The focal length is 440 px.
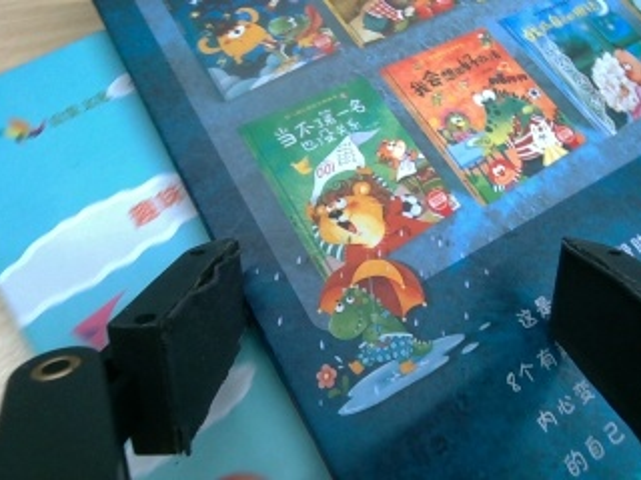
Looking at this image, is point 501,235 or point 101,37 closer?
point 501,235

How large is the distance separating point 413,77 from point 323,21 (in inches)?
1.34

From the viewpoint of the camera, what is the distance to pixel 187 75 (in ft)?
0.384

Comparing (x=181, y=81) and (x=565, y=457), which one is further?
(x=181, y=81)

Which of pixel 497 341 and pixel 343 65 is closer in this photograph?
pixel 497 341

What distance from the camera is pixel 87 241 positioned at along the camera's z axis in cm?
11.7

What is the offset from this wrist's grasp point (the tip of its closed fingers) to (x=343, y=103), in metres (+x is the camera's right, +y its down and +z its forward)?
(-0.013, -0.044, 0.001)

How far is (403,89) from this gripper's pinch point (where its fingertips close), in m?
0.049

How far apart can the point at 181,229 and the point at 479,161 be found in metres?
0.079

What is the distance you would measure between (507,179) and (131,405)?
91 mm

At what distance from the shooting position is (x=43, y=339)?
4.18 inches

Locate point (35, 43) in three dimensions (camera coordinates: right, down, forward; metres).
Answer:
(-0.105, -0.073, 0.170)

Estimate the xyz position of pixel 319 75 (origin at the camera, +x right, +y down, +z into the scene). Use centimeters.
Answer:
(0.0, -4.5, 11.8)

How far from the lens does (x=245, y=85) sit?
0.379ft

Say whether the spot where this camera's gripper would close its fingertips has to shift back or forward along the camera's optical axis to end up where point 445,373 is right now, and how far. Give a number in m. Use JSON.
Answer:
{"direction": "back", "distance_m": 0.025}

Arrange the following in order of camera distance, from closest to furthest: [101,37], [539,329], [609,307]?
[609,307] < [539,329] < [101,37]

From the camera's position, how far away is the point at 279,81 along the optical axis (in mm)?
117

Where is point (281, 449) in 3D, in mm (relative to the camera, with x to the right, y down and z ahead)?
(-8, 46, 96)

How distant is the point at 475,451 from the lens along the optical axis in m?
0.081

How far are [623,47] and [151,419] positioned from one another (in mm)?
157

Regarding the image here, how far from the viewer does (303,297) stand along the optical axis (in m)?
0.093

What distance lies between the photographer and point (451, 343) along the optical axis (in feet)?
0.291

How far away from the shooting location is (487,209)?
0.330 ft

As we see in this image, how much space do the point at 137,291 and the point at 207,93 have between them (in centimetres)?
5.3

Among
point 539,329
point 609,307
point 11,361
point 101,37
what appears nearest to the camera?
point 609,307

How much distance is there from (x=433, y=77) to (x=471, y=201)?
0.041 metres

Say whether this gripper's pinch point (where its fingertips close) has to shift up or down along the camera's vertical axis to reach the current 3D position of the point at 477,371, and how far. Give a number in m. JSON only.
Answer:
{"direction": "down", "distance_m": 0.019}
